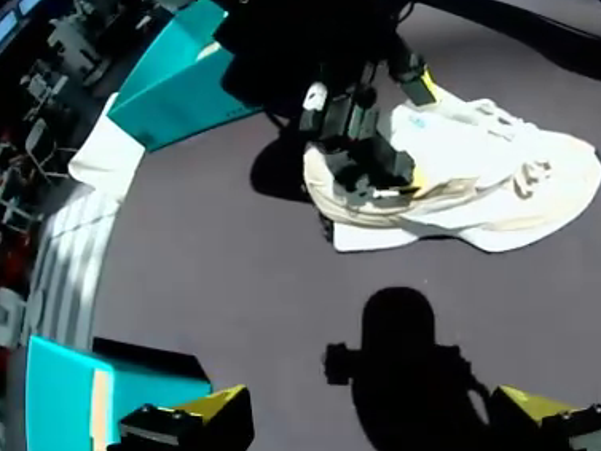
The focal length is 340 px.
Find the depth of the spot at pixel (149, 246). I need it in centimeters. 52.5cm.
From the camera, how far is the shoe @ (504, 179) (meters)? 0.232m.
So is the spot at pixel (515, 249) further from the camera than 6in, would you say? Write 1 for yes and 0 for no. 1
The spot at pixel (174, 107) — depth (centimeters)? 53.8cm.
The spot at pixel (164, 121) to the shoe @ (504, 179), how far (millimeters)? 557mm.
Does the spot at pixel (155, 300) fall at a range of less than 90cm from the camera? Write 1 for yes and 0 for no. 1
